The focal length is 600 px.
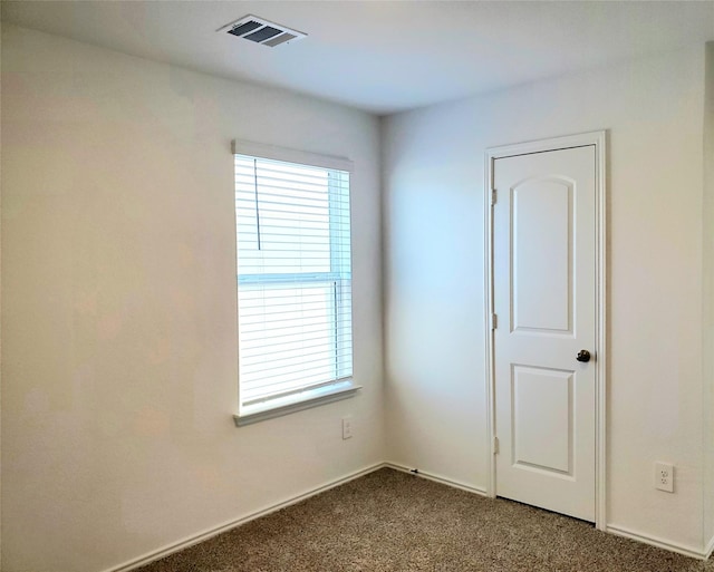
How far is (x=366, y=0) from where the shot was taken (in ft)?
7.06

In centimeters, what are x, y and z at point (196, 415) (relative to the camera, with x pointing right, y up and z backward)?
(-80, -64, -296)

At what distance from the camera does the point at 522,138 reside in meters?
3.26

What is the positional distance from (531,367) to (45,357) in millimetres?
2396

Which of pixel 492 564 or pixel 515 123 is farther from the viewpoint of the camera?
pixel 515 123

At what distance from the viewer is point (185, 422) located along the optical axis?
2.92m

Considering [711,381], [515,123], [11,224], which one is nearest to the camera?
[11,224]

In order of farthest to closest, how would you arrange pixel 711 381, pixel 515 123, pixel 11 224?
1. pixel 515 123
2. pixel 711 381
3. pixel 11 224

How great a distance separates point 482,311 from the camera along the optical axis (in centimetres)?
346

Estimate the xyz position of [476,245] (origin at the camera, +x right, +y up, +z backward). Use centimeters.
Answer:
(70, 23, -347)

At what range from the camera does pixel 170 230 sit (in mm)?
2840

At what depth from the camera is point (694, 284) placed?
8.91 ft

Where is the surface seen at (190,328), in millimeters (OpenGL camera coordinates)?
(-819, -208, -2928)

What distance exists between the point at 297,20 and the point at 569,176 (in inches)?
63.3

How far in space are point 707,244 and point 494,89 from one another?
1.37 m

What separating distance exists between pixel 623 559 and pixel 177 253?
252 cm

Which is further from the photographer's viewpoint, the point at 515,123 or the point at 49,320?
the point at 515,123

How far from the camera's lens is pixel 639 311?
2.88 metres

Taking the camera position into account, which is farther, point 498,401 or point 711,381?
point 498,401

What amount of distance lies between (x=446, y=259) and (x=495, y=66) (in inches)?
45.6

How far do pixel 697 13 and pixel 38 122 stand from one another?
2.65 metres

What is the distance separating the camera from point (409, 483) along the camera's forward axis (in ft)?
12.1

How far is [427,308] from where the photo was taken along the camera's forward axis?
3740 mm
